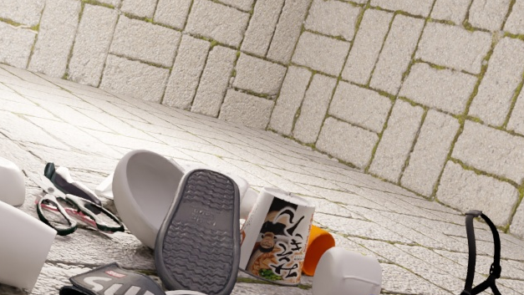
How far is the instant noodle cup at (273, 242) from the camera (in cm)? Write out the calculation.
Opposite edges: (282, 190), (263, 279)
True span ≈ 14.1 cm
Span in pixels = sqrt((282 - 263)^2 + (279 - 190)^2) = 91 px
Focal length ≈ 770 px
Depth = focal length * true span / span in pixels = 770 * 14.1 / 91 = 119.3 cm
